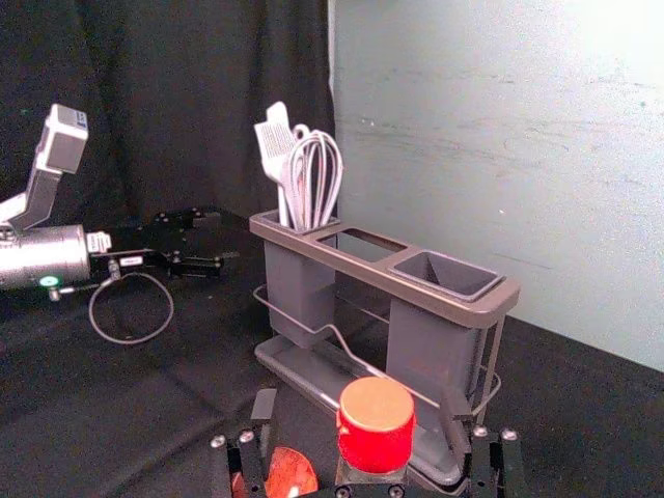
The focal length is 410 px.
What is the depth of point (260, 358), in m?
0.425
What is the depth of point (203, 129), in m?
0.879
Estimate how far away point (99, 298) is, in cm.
55.4
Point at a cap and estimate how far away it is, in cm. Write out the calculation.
Location: (376, 424)
Opposite edges: (376, 377), (376, 474)
Span in pixels = 474 - 377 = 97 px
Physical span ≈ 3.5 cm
Distance from the camera = focal length * physical span / span in pixels = 410 * 3.5 / 97 = 14.8 cm
